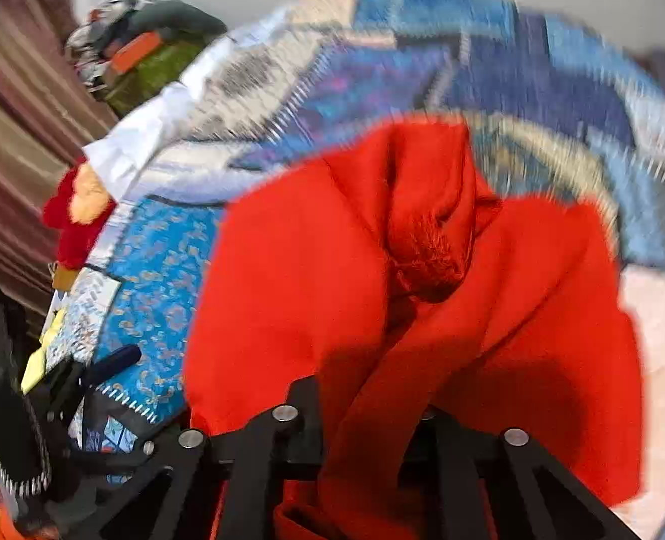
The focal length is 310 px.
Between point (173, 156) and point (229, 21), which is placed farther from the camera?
point (229, 21)

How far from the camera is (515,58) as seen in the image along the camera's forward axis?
26.8cm

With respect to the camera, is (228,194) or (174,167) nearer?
(228,194)

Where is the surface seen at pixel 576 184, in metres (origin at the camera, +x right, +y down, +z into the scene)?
(0.164, -0.059, 0.154)

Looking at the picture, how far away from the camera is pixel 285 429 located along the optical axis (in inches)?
2.89

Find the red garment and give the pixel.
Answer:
(296, 275)

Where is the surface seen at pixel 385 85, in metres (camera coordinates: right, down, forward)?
(0.067, -0.242, 0.350)

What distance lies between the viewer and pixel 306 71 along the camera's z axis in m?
0.385

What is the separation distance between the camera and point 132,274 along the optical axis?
1.095 feet

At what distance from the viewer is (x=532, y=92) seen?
0.700ft

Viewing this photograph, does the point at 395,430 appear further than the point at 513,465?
Yes

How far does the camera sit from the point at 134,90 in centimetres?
106.1

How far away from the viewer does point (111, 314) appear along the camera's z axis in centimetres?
30.7

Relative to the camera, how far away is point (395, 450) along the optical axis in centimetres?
7.0

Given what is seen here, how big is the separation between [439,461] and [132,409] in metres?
0.371

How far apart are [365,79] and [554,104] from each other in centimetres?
24.9

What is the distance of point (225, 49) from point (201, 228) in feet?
1.578

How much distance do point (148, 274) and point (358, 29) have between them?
0.471 m
